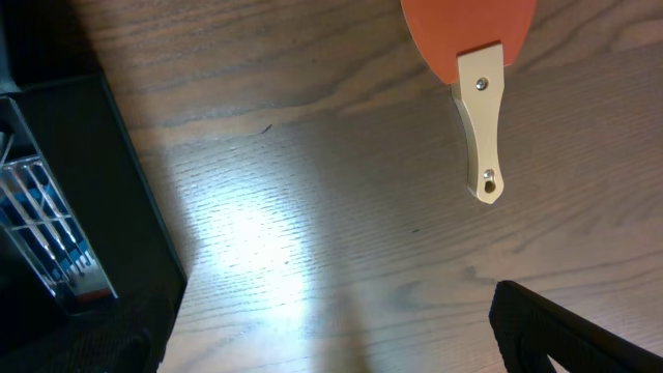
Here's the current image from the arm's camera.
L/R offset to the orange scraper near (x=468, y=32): Right 0.095m.
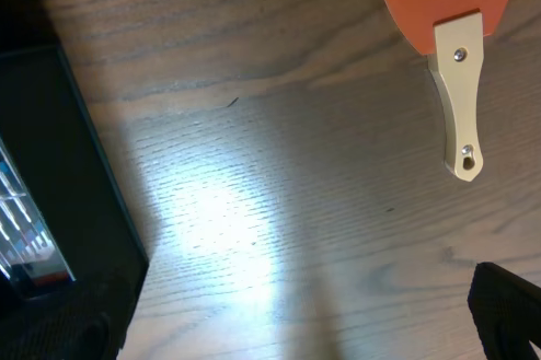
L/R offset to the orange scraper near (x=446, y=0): Right 0.095m.
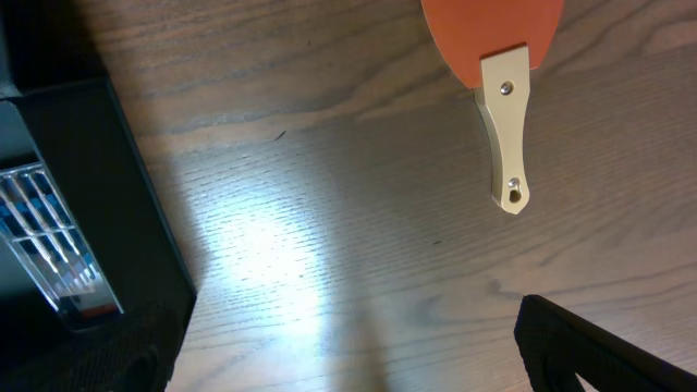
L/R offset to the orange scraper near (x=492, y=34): Right 0.095m.
